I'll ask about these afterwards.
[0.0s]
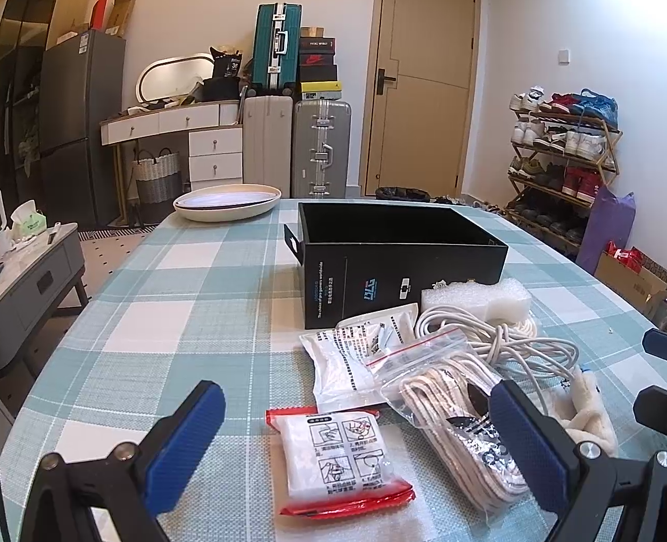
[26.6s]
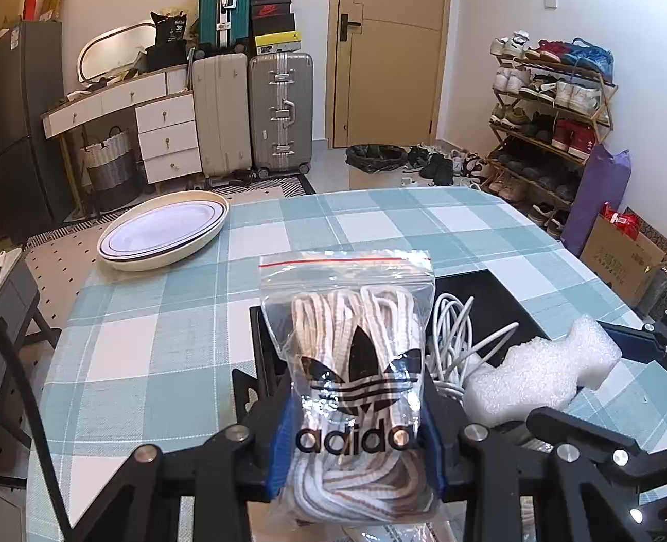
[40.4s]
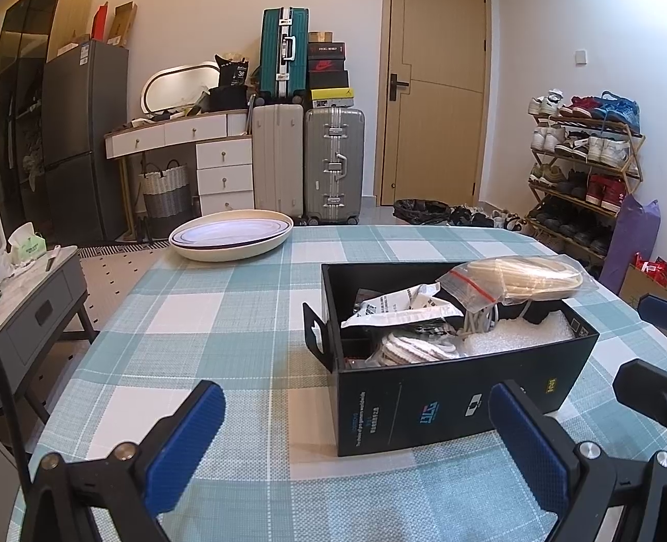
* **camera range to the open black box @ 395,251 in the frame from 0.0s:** 234 millimeters.
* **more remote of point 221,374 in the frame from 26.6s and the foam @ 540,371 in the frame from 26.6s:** Point 221,374 in the frame from 26.6s.
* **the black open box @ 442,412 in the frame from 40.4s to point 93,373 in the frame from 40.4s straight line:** 283 millimeters.
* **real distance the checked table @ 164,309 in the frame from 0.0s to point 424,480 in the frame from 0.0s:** 255 millimeters.
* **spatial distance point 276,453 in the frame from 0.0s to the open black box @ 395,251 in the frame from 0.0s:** 161 millimeters.
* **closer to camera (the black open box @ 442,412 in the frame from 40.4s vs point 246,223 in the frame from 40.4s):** The black open box @ 442,412 in the frame from 40.4s.
